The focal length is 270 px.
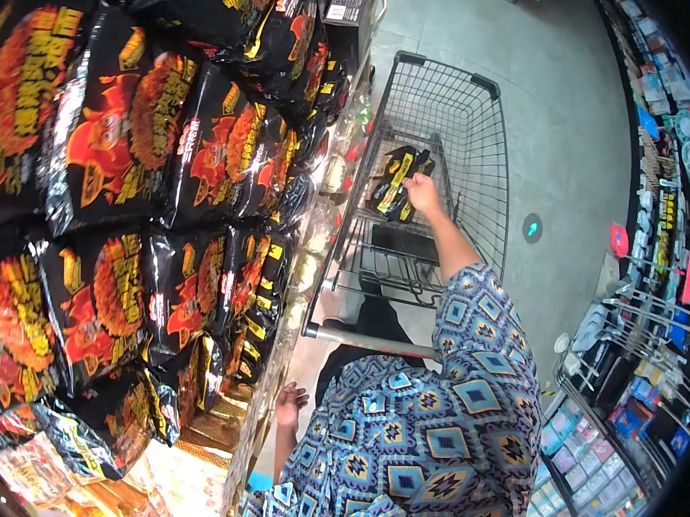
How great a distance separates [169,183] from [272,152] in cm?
17.7

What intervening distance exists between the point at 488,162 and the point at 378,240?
433 mm

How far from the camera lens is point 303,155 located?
0.467 meters

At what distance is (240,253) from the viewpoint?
15.29 inches

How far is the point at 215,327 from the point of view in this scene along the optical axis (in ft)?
1.341

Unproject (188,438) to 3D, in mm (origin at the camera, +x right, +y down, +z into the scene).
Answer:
(-295, 352, 358)

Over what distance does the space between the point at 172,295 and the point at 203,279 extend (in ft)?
0.192

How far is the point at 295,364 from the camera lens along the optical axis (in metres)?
1.475

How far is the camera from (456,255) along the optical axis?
0.471 metres

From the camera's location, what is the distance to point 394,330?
2.710ft

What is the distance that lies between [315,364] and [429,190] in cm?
128.6

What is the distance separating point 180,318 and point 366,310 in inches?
28.92

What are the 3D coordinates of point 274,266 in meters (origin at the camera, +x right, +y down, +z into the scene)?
(-0.136, 0.016, 0.500)

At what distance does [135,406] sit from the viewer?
0.244m

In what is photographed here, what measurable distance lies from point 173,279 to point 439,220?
48.8 cm

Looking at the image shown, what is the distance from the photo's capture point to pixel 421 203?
0.569 metres

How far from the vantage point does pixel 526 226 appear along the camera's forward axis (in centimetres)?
128.5

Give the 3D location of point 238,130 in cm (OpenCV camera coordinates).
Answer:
(-12.9, -16.0, 28.2)
